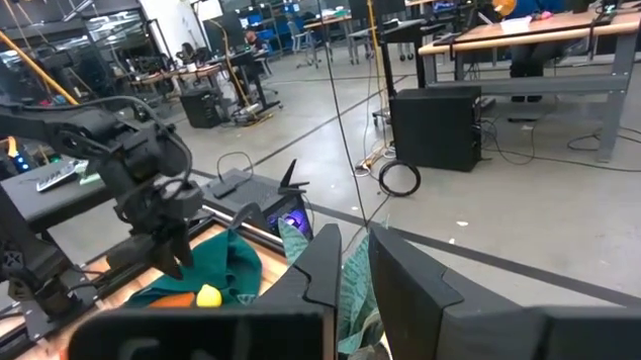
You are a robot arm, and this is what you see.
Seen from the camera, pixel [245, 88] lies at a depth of 5.17 m.
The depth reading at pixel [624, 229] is 1.63 m.
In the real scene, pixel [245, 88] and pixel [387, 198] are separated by 3.64 m, point to point.
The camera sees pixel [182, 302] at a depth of 0.63 m.
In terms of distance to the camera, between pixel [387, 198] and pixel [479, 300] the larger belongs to pixel [387, 198].
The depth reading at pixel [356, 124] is 3.73 m.
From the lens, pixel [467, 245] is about 1.77 m away.
